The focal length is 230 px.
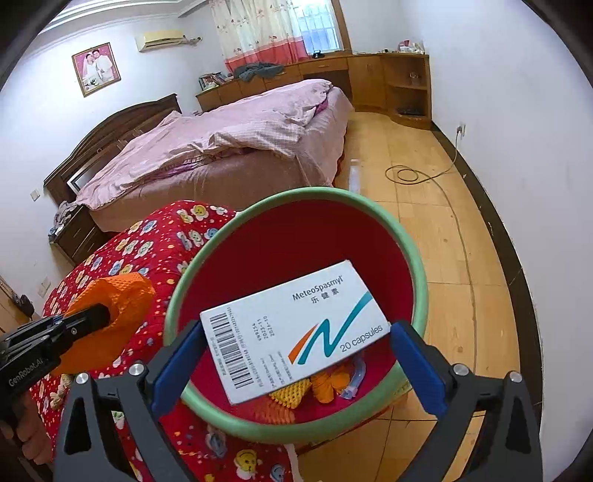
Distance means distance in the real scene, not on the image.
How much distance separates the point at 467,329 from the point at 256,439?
78.7 cm

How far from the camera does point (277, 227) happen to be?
0.27 m

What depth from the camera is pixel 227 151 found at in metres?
0.77

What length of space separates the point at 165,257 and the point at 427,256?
91.0cm

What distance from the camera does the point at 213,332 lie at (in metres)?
0.10

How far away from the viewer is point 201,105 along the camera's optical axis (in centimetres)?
278.0

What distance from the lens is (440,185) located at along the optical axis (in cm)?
112.4

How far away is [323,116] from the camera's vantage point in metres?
1.00

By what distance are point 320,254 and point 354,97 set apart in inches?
113.58

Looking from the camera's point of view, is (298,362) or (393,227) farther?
(393,227)

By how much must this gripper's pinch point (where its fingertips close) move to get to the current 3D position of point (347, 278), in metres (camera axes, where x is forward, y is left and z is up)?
(-0.009, -0.026, 0.025)

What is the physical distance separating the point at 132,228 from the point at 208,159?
556 mm

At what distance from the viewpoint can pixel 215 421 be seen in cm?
11.6

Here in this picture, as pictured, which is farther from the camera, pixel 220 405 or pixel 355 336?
pixel 220 405

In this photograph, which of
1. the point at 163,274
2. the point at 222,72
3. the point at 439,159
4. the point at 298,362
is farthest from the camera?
the point at 222,72

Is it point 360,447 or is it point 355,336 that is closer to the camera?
point 355,336

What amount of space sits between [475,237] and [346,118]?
1483mm

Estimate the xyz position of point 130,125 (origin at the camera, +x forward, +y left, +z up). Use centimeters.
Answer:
(173.3, 189.0, 149.6)

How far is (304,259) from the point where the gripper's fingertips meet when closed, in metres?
0.17

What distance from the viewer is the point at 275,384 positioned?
8.9 cm

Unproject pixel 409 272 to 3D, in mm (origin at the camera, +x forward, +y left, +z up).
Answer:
(170, -91, -12)

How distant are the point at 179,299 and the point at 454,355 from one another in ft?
2.52

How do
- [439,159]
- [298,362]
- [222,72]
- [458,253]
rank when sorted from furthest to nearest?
[222,72], [439,159], [458,253], [298,362]

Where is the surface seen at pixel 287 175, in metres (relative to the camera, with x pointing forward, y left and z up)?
(0.747, 0.034, 0.280)

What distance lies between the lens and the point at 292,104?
956mm

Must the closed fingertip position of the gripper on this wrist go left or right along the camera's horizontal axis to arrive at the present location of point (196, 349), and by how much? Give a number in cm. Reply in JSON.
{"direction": "left", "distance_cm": 4.9}

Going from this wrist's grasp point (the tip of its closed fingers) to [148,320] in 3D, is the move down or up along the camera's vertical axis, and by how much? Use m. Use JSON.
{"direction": "down", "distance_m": 0.032}
